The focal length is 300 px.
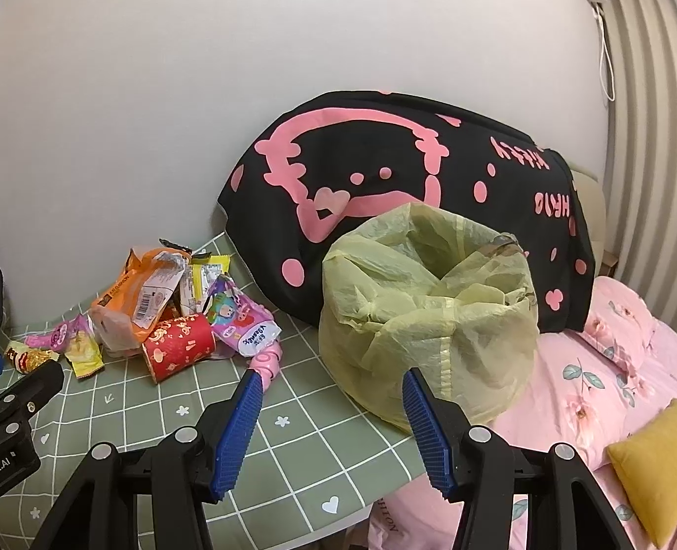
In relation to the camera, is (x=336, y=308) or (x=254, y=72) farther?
(x=254, y=72)

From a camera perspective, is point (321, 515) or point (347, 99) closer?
point (321, 515)

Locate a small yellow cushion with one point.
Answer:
[662,466]

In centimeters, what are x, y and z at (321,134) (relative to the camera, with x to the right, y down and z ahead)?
(-2.5, -22.3, 44.6)

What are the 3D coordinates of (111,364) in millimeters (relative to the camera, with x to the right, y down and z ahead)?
(-302, 113, 310)

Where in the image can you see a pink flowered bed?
[627,386]

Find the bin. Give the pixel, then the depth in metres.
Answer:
(430, 323), 0.217 metres

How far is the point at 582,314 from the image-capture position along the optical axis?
0.713m

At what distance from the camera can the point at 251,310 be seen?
0.353 meters

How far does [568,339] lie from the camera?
2.358 ft

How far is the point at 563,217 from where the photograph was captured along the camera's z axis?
2.369 feet

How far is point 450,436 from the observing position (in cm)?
7.4

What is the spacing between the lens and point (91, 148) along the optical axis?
1.081 feet

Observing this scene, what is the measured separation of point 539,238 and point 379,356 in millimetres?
670

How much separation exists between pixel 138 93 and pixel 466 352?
1.795ft

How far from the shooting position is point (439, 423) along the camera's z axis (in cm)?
8.0

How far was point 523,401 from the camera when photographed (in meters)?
0.434

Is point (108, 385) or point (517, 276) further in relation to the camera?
point (108, 385)

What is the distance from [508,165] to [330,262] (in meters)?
0.524

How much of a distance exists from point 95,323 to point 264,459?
0.250m
